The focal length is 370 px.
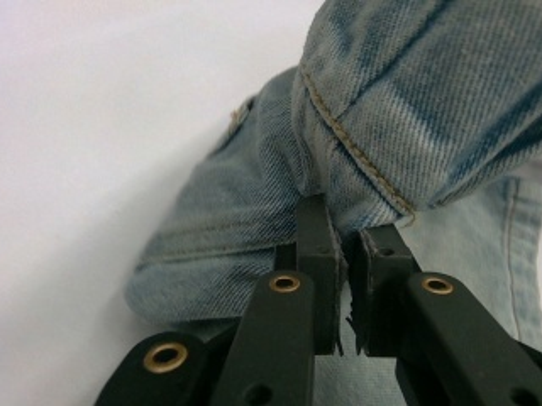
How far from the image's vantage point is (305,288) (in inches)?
2.80

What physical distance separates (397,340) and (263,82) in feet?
0.78

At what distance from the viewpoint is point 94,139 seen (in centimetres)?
20.6

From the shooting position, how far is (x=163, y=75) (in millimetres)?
259

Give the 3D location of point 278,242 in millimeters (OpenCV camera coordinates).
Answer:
(3, 13, 123)

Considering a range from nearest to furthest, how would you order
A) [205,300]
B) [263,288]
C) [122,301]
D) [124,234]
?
[263,288] → [205,300] → [122,301] → [124,234]

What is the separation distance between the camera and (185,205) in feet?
0.55

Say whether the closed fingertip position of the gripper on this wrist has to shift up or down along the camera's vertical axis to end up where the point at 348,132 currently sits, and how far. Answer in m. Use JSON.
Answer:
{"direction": "up", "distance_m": 0.026}

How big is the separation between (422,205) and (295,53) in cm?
26.3

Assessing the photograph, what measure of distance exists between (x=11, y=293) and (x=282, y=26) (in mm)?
308

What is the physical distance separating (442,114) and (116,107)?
19.8 centimetres

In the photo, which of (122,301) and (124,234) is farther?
(124,234)

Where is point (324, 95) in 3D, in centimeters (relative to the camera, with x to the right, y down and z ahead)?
(1.4, -2.8, 9.5)

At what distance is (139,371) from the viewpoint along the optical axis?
0.186 ft

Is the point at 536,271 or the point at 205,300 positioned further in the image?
the point at 536,271

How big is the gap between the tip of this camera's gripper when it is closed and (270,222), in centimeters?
2.5

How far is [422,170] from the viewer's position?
0.09 m

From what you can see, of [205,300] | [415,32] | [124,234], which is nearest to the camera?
[415,32]

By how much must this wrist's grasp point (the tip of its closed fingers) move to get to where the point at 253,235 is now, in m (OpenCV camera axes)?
(-0.026, 0.004, 0.016)

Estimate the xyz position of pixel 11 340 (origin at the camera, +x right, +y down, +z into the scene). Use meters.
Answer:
(-0.090, 0.048, 0.136)

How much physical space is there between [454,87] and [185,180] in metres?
0.15

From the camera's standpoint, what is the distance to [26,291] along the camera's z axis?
14.7 cm

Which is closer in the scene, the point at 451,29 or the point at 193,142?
the point at 451,29

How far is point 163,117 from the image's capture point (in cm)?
22.9

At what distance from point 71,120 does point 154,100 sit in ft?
0.16

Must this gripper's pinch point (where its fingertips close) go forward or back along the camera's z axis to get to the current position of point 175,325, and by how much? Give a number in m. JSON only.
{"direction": "forward", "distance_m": 0.025}

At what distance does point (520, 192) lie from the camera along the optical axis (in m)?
0.23
